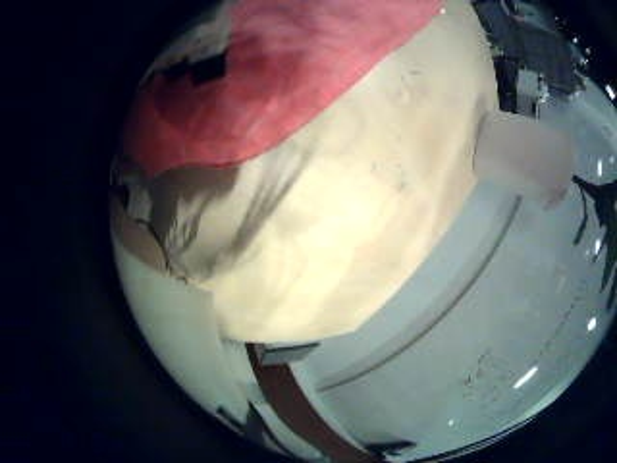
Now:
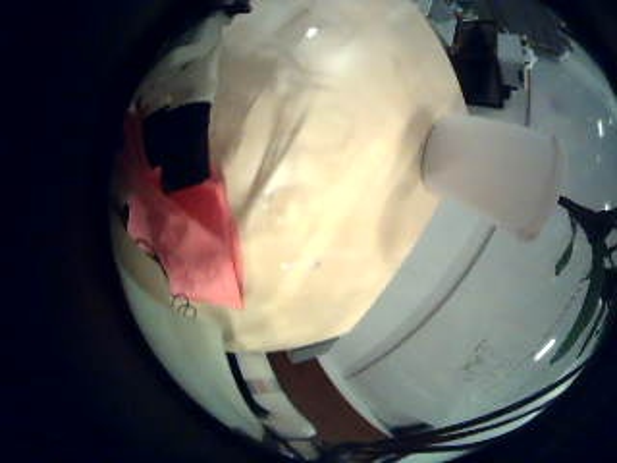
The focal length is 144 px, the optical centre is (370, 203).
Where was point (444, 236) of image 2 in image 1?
[449, 249]
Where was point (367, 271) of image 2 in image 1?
[413, 240]
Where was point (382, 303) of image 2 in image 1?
[372, 315]
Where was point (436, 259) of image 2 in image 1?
[439, 271]
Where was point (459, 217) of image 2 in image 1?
[465, 232]
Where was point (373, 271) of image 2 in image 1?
[416, 244]
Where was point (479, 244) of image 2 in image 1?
[482, 259]
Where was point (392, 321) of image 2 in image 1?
[380, 336]
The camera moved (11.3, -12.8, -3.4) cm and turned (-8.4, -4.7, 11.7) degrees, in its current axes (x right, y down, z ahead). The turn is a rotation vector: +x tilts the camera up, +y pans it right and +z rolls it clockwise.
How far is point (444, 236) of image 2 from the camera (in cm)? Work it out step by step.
Same point in image 1: (449, 249)
Lens distortion: too large to triangulate
Depth ≈ 71.2 cm
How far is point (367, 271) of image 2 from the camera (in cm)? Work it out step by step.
Same point in image 1: (413, 240)
Lens distortion: small
Corrected for the turn = (413, 240) rotated by (8.4, 4.7, -11.7) degrees = (430, 208)
Disparity in x = 430 − 367 = 63 px
Pixels from centre = 430 − 370 = 60 px
Depth = (focal length × move right − pixels from centre × move ahead) ÷ disparity = (144 × 11.3 − 60 × (-3.4)) ÷ 63 = (1627.2 − (-204)) ÷ 63 = 1831.2 ÷ 63 = 29.1 cm
